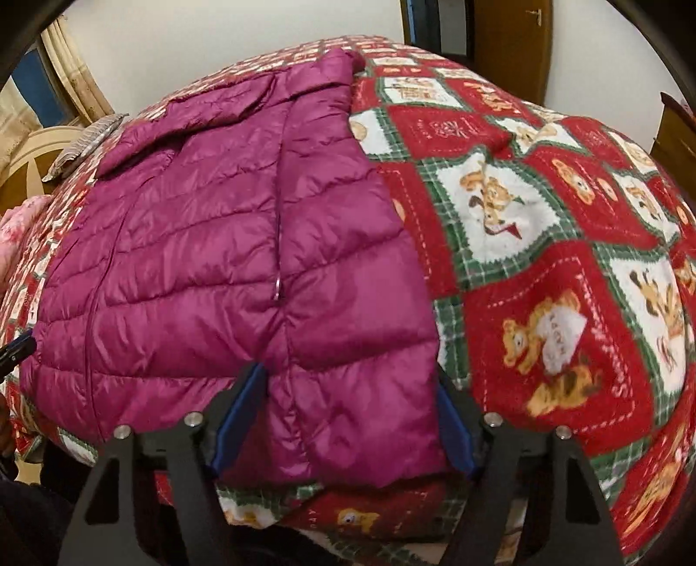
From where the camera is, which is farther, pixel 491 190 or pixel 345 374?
pixel 491 190

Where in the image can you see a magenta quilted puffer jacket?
(195, 261)

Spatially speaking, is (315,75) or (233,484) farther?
(315,75)

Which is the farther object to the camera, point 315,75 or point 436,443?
point 315,75

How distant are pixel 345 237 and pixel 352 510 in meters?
0.123

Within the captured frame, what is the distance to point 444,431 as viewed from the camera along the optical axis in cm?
8.3

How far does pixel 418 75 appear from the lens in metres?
0.255

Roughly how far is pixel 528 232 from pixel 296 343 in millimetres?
122

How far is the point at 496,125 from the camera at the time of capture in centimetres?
16.2

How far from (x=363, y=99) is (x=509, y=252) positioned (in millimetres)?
205

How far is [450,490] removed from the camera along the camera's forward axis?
0.083 meters

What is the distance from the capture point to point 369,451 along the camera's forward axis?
90 millimetres

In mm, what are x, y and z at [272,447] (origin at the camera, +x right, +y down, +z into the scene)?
(-28, 62, 96)

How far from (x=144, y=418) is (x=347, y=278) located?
0.428ft

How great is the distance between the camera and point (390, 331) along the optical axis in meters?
0.101

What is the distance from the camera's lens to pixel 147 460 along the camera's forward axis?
5.4 cm

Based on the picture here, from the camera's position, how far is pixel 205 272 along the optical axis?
12.5 cm

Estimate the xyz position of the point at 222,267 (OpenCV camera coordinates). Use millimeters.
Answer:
(-59, -15, 124)
